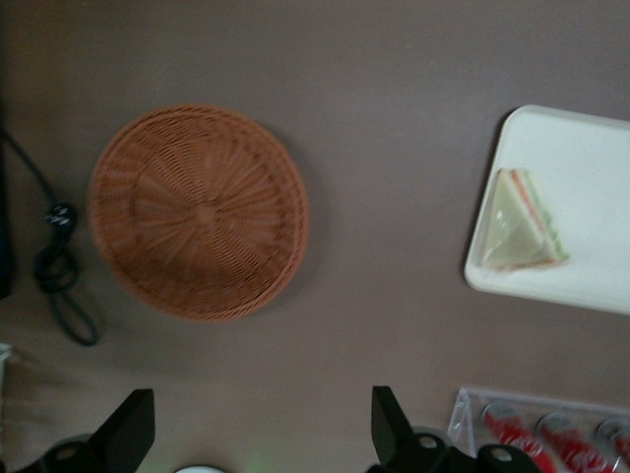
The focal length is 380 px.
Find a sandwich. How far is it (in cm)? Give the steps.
Pixel: (521, 225)
Edge pixels: (524, 169), (524, 268)
Size in pixels = 268 - 169 = 99 px
Actual size ≈ 14.5 cm
Depth = focal length × actual size / size in pixels = 380 × 14.5 / 99 = 55.7 cm
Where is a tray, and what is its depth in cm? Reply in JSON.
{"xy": [591, 177], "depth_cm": 54.2}
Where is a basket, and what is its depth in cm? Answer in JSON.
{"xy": [198, 211], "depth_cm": 54.2}
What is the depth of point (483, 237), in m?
0.559
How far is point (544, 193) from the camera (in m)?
0.546
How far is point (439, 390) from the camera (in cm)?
61.0
